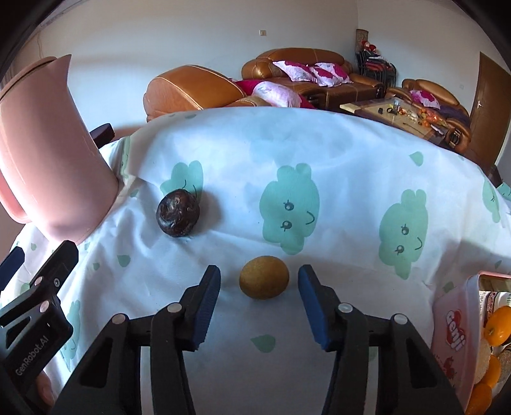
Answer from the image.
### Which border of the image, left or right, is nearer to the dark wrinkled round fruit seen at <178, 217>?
left

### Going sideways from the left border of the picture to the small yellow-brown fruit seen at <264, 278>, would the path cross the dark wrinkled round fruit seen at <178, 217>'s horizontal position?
yes

